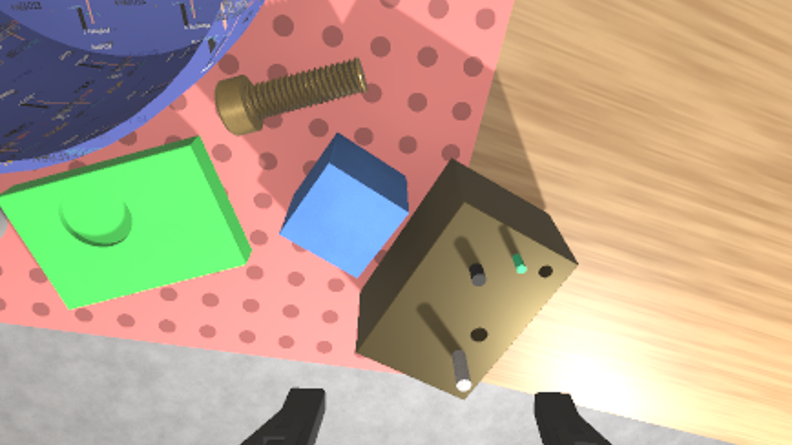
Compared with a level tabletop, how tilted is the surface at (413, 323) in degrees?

0

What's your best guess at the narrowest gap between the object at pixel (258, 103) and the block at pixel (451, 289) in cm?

6.7

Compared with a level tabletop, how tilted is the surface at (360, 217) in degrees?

0

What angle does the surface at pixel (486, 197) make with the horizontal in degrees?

90

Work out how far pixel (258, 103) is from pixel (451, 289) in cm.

14.4

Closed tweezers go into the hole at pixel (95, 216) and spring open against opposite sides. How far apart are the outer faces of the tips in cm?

4.0

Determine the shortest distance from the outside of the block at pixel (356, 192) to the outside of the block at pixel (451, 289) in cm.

1.7

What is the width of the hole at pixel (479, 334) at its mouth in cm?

1.0

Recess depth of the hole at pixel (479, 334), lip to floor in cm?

1.0

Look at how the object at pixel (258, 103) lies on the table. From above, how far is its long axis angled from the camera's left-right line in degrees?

15

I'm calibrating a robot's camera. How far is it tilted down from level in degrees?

62

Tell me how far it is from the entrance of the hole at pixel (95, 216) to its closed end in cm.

0.4

